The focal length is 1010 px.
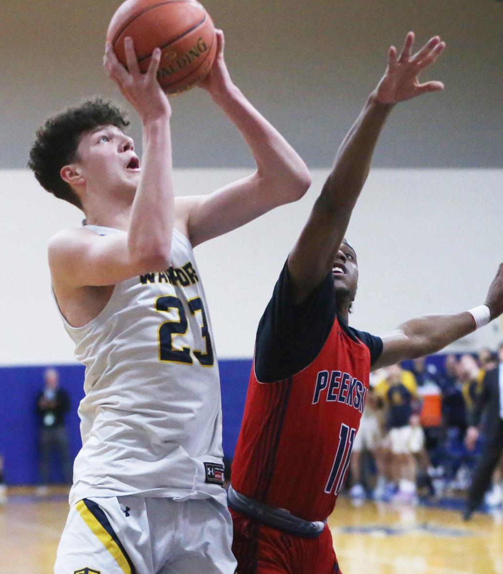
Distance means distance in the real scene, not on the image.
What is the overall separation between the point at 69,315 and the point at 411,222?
14.2m

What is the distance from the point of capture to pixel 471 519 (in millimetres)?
10669

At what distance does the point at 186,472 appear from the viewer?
95.7 inches

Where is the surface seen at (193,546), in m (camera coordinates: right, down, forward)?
(-0.14, 0.62, 2.43)

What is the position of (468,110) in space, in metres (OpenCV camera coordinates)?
(3.63, -2.95, 16.90)

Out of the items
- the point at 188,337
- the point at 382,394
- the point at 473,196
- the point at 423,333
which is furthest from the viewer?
the point at 473,196

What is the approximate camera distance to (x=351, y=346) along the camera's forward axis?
3006 mm

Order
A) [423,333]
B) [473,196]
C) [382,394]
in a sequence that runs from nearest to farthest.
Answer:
[423,333] < [382,394] < [473,196]

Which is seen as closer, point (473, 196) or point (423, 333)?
point (423, 333)

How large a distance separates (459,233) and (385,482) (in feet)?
14.9

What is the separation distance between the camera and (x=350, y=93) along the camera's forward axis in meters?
16.6

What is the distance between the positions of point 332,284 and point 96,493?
876 mm

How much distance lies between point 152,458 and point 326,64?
14.8m

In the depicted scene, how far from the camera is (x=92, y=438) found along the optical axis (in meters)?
2.51

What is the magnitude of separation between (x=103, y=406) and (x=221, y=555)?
0.46 meters

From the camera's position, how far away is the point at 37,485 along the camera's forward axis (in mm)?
15634

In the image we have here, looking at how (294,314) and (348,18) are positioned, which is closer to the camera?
(294,314)

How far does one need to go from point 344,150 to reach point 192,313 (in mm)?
575

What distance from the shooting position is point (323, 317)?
2.80m

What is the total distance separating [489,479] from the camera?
1036 centimetres

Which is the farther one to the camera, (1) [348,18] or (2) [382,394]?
(1) [348,18]

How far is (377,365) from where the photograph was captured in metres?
3.35

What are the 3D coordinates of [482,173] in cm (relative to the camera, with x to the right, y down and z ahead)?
(380, -187, 1661)
